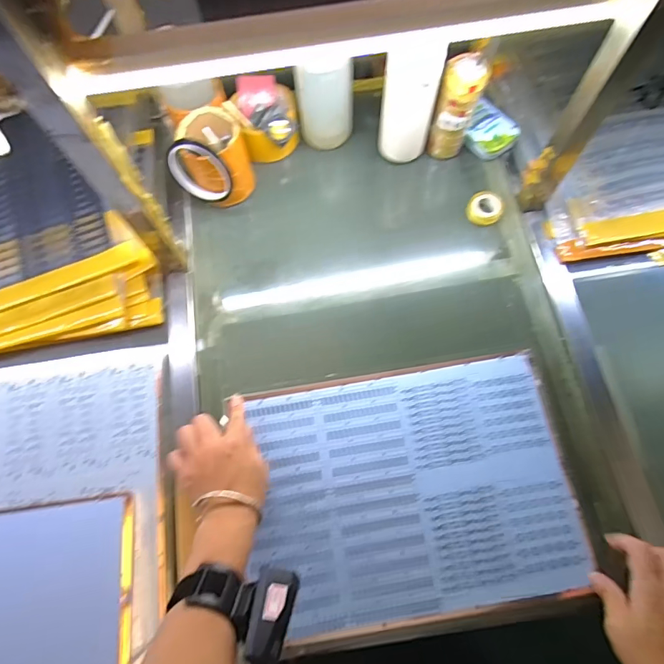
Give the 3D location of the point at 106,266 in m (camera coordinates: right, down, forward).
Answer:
(-0.301, -0.087, 0.582)

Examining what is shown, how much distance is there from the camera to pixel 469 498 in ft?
1.614

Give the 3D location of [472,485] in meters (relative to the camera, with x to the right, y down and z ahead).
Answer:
(0.160, 0.175, 0.496)

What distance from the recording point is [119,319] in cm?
56.1

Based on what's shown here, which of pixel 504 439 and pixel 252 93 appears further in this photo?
pixel 252 93

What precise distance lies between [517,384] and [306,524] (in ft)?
0.973

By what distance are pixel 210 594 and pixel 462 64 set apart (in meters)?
0.609

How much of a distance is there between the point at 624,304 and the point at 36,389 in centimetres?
81.2

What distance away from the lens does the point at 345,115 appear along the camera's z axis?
60.7 cm

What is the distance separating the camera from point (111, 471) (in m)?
0.505

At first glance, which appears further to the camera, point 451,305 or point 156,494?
point 451,305

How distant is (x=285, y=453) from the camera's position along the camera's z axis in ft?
1.677

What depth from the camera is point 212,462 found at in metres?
0.446

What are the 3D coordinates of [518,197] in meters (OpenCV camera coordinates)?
(0.260, -0.188, 0.608)

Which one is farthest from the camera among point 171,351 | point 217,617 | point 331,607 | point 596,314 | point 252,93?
point 596,314

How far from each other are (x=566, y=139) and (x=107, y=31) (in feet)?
1.563

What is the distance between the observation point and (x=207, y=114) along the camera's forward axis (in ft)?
1.844

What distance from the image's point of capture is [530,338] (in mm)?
554

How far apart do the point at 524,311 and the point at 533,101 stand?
327 mm

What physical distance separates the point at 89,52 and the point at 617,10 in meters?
0.466

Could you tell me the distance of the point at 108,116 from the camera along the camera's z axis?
2.128 ft

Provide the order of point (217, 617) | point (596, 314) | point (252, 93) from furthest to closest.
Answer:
point (596, 314) → point (252, 93) → point (217, 617)
